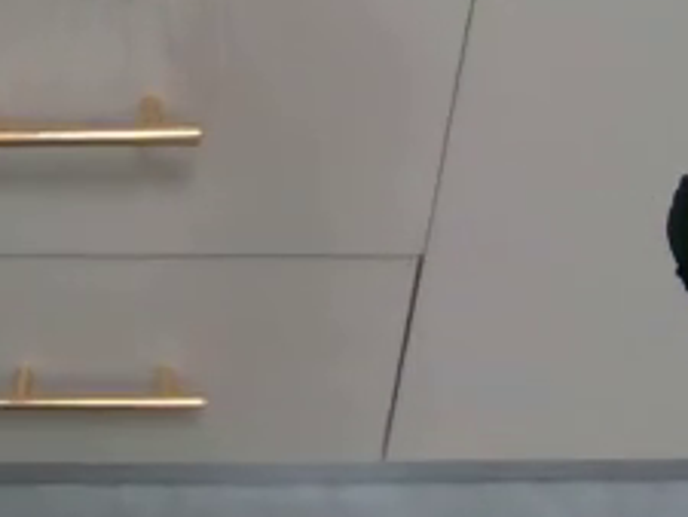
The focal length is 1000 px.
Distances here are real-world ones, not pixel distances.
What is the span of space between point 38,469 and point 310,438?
209 millimetres

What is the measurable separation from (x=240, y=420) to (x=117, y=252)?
0.20m

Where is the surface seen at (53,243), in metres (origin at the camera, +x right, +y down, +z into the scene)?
(-0.171, -0.009, 0.571)

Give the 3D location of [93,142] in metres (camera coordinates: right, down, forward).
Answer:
(-0.128, -0.059, 0.495)

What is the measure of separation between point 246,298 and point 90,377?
0.13 m

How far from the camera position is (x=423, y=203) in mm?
581

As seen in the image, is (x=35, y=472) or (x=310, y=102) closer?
(x=310, y=102)

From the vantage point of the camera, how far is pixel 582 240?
0.62 m

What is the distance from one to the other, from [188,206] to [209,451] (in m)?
0.26

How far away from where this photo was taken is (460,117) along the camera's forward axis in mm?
537

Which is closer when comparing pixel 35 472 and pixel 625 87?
pixel 625 87

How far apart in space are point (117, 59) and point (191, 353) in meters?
0.24

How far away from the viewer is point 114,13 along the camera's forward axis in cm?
46.3

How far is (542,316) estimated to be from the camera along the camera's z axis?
0.67 metres

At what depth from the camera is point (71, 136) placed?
0.49 metres

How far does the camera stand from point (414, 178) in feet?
1.85

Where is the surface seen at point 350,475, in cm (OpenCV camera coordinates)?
(0.2, 16.4, 77.3)

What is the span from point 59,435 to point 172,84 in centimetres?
34.3

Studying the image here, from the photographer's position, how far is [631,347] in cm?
70.4

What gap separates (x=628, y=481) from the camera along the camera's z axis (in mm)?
791
